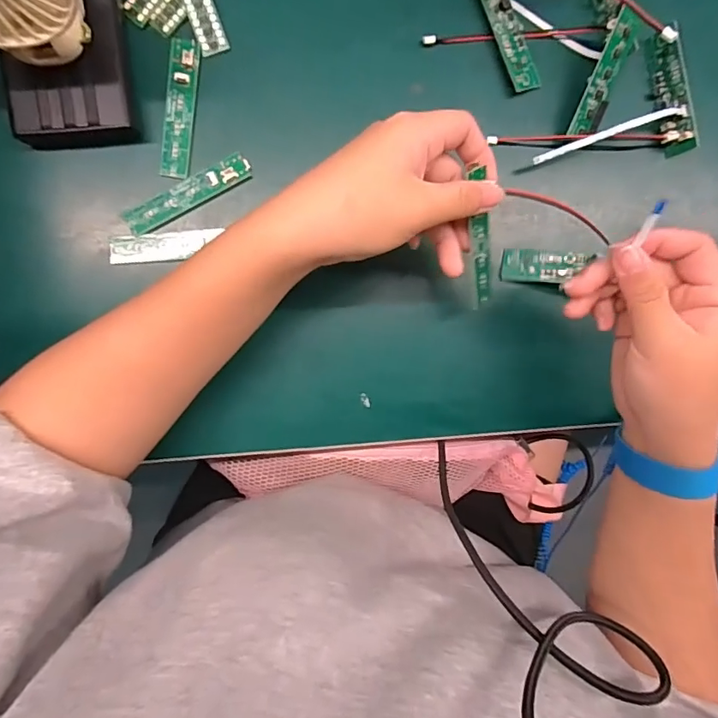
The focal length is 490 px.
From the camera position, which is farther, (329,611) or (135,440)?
(135,440)

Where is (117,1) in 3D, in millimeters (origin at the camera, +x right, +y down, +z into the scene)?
(-145, -216, 295)

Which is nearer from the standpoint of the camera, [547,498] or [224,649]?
[224,649]

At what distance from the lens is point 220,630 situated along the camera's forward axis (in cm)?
19.9

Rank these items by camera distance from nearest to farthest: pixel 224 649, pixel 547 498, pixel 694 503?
pixel 224 649
pixel 694 503
pixel 547 498

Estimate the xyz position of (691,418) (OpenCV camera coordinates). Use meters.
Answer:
(0.171, 0.030, 0.243)

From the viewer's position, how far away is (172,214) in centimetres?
31.3

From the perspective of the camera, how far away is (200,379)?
0.913 feet

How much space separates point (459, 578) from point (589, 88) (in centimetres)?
32.8

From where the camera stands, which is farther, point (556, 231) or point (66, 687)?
point (556, 231)

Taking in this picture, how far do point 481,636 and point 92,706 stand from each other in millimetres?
178

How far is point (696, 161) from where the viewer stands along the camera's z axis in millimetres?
338

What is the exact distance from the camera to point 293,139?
320 millimetres

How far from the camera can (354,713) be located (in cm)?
20.3

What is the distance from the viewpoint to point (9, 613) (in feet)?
0.588

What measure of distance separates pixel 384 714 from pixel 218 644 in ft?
0.247

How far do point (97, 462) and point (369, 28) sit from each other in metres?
0.311

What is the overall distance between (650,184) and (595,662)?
0.312m

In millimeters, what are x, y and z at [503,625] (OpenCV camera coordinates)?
(79, 146, 265)

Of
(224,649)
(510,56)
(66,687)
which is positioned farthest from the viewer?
(510,56)

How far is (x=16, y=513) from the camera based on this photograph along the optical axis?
0.207m

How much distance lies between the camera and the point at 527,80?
31.9 cm

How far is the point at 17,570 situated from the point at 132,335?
4.16 inches
